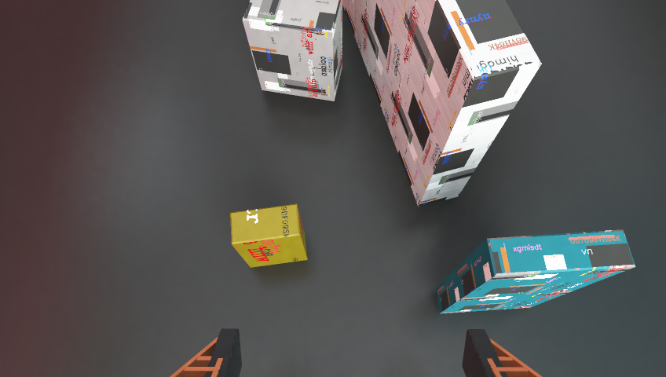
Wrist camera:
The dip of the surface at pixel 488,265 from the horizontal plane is 89°.
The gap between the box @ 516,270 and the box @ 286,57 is 5.9 inches.
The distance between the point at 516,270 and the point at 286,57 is 7.7 inches.
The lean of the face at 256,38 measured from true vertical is 0°.
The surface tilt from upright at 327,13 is 90°.
